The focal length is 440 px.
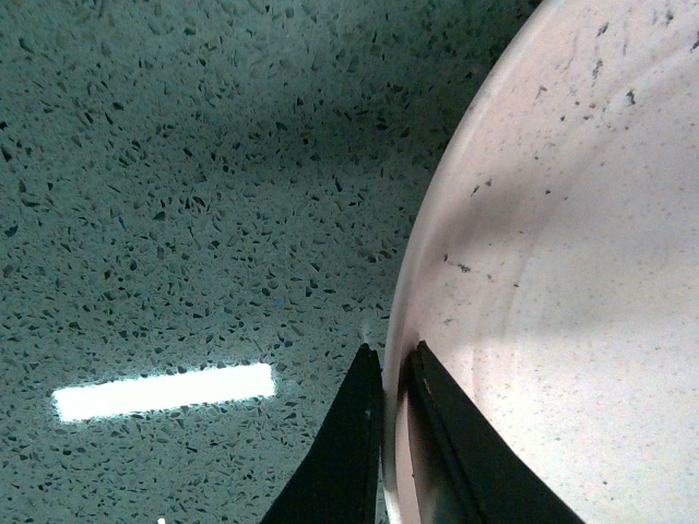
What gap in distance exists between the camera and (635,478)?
12.5cm

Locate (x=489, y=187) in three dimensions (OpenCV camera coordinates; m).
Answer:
(0.032, -0.019, 0.099)

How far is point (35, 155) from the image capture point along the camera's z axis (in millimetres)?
110

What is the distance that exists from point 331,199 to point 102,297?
0.069 metres

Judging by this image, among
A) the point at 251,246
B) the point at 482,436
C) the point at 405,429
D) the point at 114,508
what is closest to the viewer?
the point at 482,436

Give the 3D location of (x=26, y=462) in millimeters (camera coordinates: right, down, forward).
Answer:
(-99, 59, 132)

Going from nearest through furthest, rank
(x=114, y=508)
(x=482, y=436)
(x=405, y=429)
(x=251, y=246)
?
(x=482, y=436), (x=405, y=429), (x=251, y=246), (x=114, y=508)

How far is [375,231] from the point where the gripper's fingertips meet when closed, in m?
0.034

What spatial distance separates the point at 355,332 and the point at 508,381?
4.4cm

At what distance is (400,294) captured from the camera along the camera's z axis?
85mm

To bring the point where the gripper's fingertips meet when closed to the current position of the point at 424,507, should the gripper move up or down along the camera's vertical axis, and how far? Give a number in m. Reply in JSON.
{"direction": "down", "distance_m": 0.023}

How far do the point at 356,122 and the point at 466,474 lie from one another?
0.082 meters

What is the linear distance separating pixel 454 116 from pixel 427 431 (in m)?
0.075

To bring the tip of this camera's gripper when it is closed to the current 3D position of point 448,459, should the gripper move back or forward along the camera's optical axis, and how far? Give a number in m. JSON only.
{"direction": "back", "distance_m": 0.035}

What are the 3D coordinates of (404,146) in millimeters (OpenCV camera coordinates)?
(14, -31, 110)

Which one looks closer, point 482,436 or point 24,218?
point 482,436

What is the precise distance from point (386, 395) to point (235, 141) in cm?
7.2

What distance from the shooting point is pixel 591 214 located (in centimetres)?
10.8

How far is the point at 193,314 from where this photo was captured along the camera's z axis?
0.397 ft

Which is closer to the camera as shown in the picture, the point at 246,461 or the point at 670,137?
the point at 670,137

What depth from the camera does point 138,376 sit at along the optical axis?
125 millimetres

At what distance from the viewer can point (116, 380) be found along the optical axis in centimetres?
12.6

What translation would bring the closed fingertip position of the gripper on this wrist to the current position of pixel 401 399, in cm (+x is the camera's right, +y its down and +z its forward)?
(0.2, 0.6, -1.2)

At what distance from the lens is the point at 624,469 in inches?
4.91

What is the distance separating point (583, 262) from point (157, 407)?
0.411 feet

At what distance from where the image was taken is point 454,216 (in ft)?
0.320

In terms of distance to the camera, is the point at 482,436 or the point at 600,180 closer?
the point at 482,436
